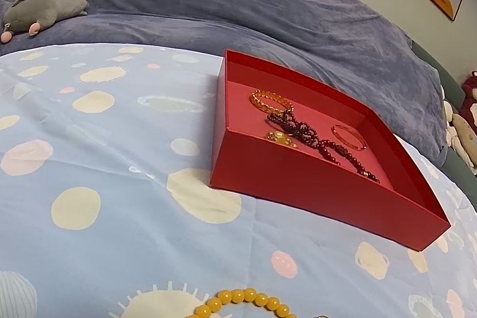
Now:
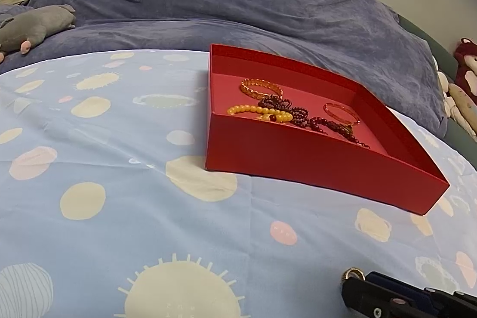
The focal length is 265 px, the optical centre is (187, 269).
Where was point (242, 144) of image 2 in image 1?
[251, 165]
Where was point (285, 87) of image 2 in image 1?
[295, 104]
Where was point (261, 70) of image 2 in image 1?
[273, 82]
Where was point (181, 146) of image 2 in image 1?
[185, 156]
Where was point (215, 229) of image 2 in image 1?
[214, 254]
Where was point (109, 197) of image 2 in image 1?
[103, 207]
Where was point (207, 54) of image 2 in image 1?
[219, 58]
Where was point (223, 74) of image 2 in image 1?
[235, 83]
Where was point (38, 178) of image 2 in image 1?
[30, 176]
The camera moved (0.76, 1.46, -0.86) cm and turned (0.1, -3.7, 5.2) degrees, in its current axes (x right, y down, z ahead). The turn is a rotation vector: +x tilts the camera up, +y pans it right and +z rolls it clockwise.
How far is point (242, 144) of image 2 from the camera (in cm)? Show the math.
Match in image 1: (251, 165)
Lens distortion: too large to triangulate
Estimated depth ≈ 16.4 cm
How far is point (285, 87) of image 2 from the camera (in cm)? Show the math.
Match in image 1: (295, 104)
Lens distortion: too large to triangulate
Estimated depth ≈ 29.8 cm
